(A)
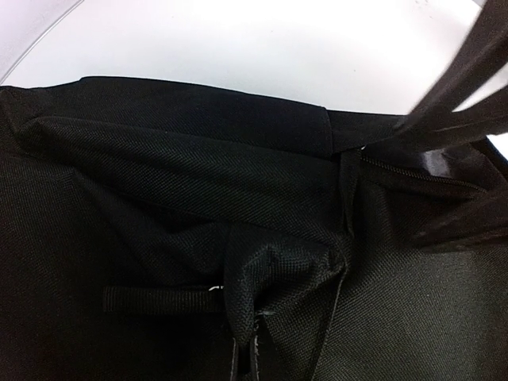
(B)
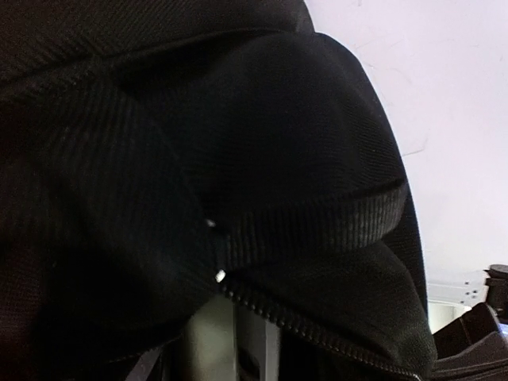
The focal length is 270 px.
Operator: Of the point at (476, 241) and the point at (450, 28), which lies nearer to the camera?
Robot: point at (450, 28)
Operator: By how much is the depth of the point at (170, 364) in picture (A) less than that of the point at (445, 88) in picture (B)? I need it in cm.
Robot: 29.9
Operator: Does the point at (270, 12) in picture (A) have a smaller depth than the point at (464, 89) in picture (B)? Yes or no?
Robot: Yes
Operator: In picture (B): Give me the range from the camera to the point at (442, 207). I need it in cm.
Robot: 51.3
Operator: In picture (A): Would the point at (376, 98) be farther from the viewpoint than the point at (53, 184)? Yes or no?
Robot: Yes
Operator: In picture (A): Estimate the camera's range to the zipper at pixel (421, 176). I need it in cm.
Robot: 11.0
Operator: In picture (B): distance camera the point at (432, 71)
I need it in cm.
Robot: 39.5
